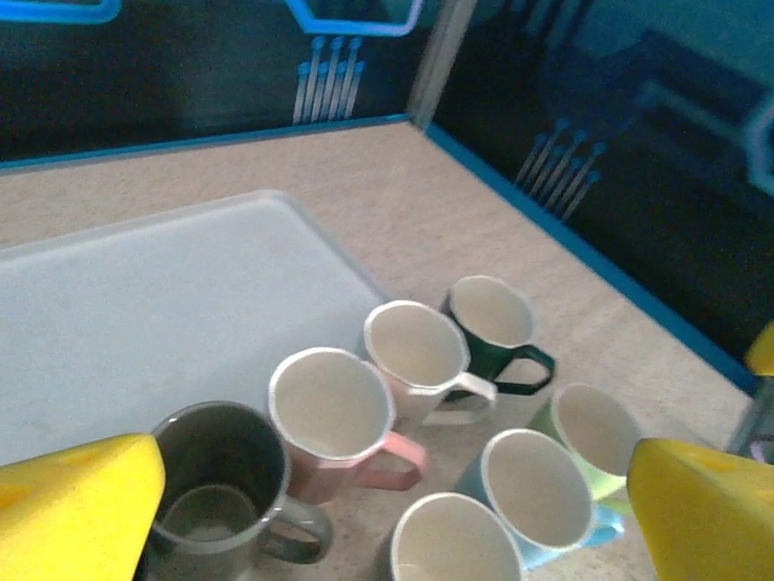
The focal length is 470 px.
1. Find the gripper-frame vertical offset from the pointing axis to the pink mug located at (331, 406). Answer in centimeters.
Down: 15.9 centimeters
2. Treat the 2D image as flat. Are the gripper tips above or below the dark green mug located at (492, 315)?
Below
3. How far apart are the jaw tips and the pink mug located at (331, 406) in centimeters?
25.9 centimeters
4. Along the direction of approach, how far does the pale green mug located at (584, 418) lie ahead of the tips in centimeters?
24.8 centimeters
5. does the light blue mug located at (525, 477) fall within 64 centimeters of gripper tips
Yes
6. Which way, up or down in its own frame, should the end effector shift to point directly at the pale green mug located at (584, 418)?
Down
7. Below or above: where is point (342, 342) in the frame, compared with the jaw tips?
Above
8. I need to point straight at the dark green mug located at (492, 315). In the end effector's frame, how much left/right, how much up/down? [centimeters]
Right: 9.4 centimeters, then down: 15.4 centimeters
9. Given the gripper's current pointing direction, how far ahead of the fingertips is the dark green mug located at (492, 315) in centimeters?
32.5 centimeters
